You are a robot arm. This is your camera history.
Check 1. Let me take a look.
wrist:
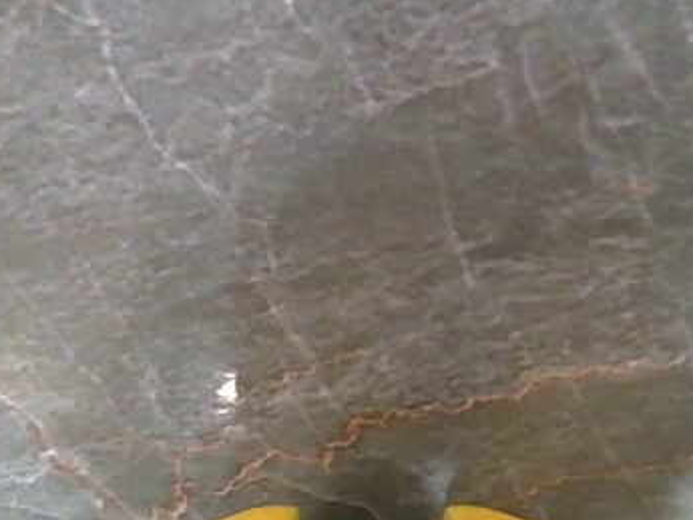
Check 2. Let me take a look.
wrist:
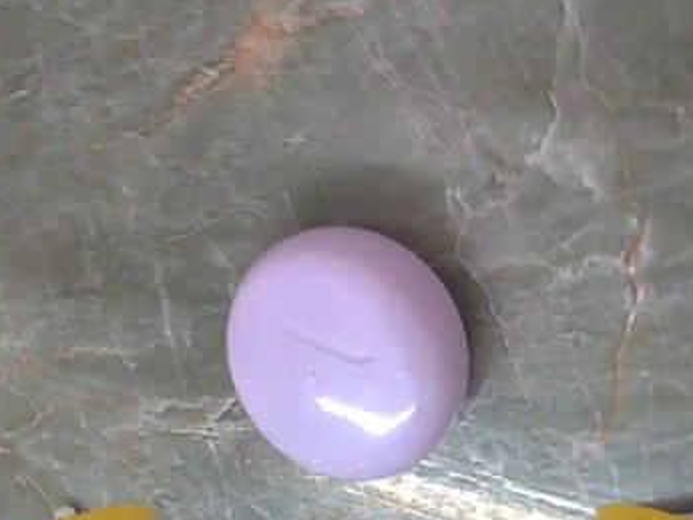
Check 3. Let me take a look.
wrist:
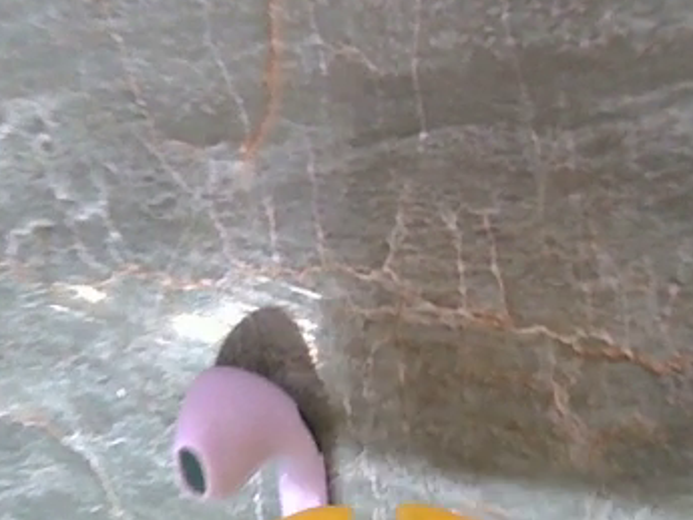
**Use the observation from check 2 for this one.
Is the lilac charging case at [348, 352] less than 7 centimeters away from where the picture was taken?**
Nope.

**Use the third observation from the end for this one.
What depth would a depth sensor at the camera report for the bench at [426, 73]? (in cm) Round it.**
The range from the camera to the bench at [426, 73] is 7 centimeters.

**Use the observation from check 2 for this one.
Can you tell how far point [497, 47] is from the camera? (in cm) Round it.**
By my estimate, point [497, 47] is 14 centimeters from the camera.

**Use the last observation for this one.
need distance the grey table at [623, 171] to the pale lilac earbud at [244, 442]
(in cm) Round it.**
Measured point to point, the grey table at [623, 171] and the pale lilac earbud at [244, 442] are 5 centimeters apart.

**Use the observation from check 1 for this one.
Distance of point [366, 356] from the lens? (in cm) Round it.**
In camera coordinates, point [366, 356] has a depth of 8 centimeters.

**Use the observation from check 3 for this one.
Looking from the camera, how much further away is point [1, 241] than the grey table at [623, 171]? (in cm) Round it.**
Taking the grey table at [623, 171] as the reference, point [1, 241] is farther away by 2 centimeters.

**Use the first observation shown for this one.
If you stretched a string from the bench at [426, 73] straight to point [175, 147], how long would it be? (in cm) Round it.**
From the bench at [426, 73] to point [175, 147] it is 3 centimeters.

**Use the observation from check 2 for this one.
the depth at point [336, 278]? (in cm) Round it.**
By my estimate, point [336, 278] is 14 centimeters from the camera.

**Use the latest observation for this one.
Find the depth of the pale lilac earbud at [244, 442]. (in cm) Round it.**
The camera sees the pale lilac earbud at [244, 442] at a depth of 9 centimeters.

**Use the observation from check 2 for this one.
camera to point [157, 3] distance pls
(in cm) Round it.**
From the lens, point [157, 3] is about 17 centimeters away.

